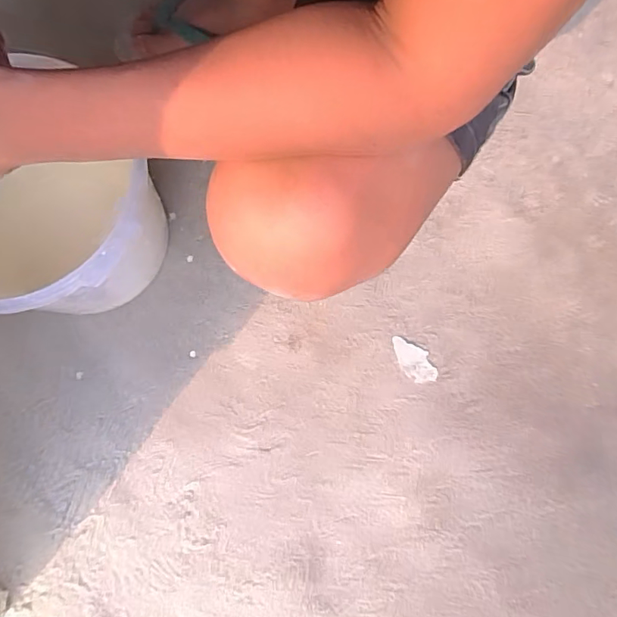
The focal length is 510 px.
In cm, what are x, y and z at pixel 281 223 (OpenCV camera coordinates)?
(-1.4, -4.5, 25.6)

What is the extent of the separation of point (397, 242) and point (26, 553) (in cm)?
48.7

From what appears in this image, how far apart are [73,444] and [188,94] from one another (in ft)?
1.489

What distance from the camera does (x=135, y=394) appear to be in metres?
0.557

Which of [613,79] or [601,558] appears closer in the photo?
[601,558]

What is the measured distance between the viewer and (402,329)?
0.576 metres

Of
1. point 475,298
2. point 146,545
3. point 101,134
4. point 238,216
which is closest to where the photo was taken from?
point 101,134

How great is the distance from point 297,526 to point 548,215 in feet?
1.475

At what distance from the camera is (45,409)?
552 mm

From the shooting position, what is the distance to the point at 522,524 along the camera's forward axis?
1.804 ft

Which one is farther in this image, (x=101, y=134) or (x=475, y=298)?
(x=475, y=298)

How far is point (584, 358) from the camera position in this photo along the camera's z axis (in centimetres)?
58.1

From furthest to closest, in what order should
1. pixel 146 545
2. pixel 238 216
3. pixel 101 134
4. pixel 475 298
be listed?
pixel 475 298 → pixel 146 545 → pixel 238 216 → pixel 101 134

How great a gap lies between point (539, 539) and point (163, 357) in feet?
1.424

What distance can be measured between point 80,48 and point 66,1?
104 millimetres

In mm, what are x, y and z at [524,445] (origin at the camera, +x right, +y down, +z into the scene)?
(227, 141, 562)

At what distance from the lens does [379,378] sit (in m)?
0.567

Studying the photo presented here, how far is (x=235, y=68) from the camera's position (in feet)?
0.700

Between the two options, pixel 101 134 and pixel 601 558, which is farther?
pixel 601 558

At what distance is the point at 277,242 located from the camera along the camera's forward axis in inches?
10.22

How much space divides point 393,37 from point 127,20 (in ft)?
1.745

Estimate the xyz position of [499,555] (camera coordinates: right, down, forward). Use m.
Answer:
(0.190, 0.244, 0.544)

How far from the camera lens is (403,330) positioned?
0.575 meters
